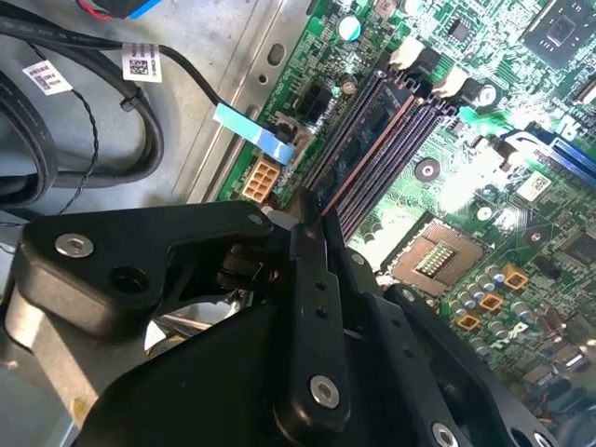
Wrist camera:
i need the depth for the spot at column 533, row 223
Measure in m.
approximately 0.189 m
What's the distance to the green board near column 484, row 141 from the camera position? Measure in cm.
approximately 16.5 cm
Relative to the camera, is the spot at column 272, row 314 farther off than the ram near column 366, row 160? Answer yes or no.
no
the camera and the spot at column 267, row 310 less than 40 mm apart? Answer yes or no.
no
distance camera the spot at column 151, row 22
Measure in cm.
approximately 15.3 cm
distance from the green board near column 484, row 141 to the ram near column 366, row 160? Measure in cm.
approximately 5.4 cm
